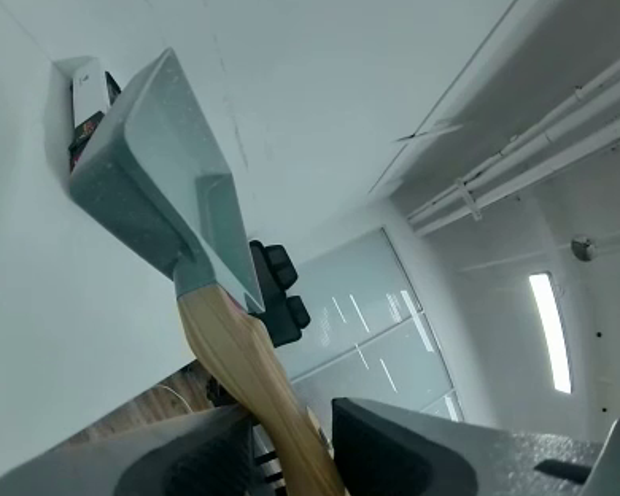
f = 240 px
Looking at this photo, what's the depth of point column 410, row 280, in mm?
2689 millimeters
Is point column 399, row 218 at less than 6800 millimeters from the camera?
yes
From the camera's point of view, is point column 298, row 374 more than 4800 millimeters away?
no
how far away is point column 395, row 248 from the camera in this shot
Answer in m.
2.755 meters
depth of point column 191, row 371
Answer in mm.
1760 millimeters
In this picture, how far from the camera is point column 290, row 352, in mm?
2403 millimeters
